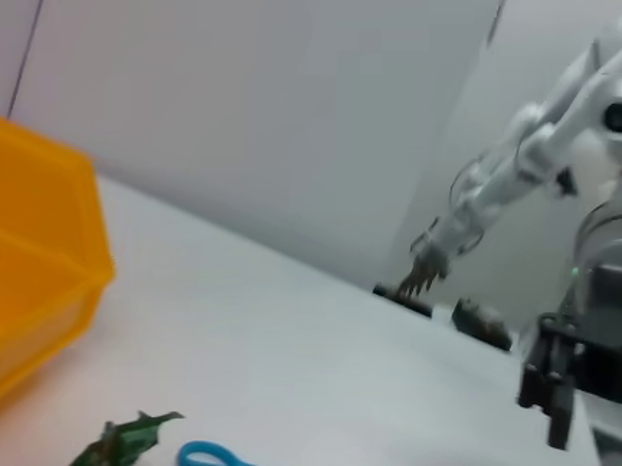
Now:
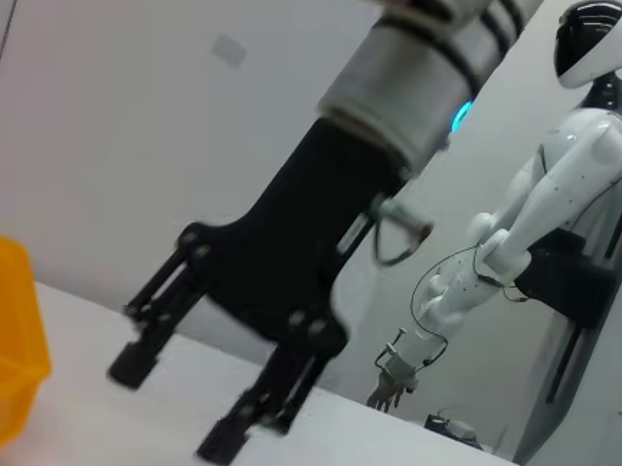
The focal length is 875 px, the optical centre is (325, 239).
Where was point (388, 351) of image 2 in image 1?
[424, 238]
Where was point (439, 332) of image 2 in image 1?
[476, 223]
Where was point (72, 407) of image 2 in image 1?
[130, 302]
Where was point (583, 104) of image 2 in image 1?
out of view
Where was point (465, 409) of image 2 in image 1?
[496, 297]
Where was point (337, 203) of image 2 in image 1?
moved
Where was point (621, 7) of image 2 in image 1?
out of view
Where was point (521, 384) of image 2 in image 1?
[554, 277]
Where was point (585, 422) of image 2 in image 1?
hidden
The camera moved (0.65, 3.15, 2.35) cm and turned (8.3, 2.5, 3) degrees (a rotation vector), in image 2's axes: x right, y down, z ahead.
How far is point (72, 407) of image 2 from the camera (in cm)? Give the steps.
In image 1: (130, 302)
Lens distortion: small
With the camera's turn undone = (130, 302) rotated by (-8.3, -2.5, -3) degrees = (92, 445)
Parallax in y = 445 - 407 = 38 px
Pixels from centre = 445 - 239 = 206 px
Depth = (focal length * move down - pixels from centre * move ahead) / parallax = (875 * 3.15 - 206 * 2.35) / 38 = (2756.25 - 484.1) / 38 = 2272.15 / 38 = 59.8 cm
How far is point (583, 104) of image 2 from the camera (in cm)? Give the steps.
In image 1: out of view, so can't triangulate
Depth by eye: about 208.3 cm
